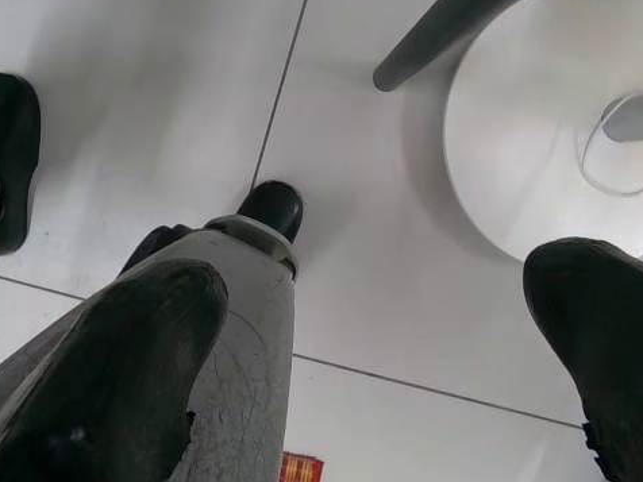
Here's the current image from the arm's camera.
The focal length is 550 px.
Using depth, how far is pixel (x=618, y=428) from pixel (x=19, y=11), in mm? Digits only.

661

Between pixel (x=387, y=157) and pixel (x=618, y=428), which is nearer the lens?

pixel (x=618, y=428)

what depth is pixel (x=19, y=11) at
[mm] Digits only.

565

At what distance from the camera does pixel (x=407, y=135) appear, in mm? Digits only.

595

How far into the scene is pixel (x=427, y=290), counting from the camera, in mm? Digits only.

626

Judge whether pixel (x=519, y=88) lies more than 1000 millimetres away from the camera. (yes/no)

No.

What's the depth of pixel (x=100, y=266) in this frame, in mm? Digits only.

604

